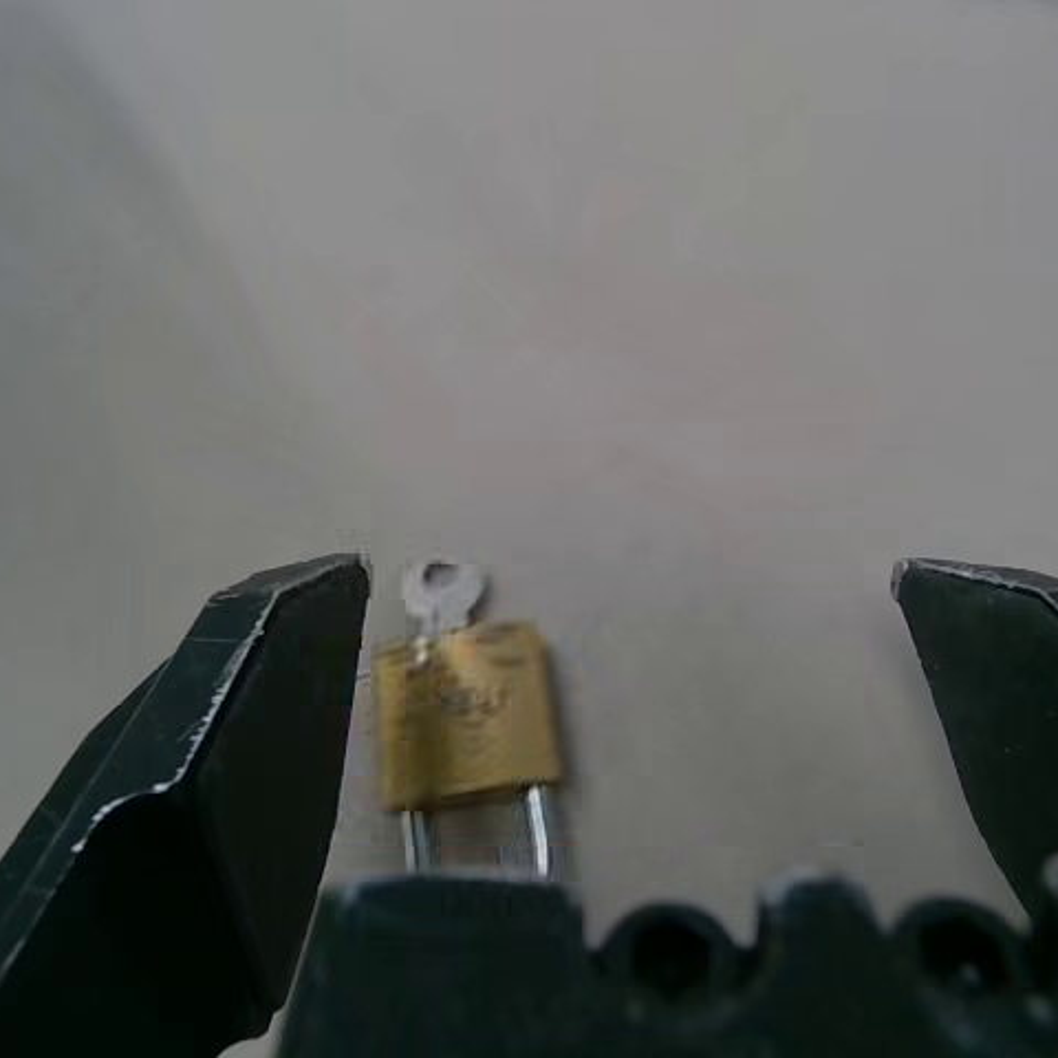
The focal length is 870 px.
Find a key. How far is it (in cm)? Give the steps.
Pixel: (461, 693)
Edges: (382, 729), (549, 714)
Apparent span = √((549 − 382)² + (729 − 714)²) = 168 px
Real span ≈ 2.2 cm
Depth = focal length × real span / apparent span = 870 × 2.2 / 168 = 11.4 cm
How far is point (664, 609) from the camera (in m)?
0.13
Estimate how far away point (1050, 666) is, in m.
0.07
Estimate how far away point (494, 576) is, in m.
0.13
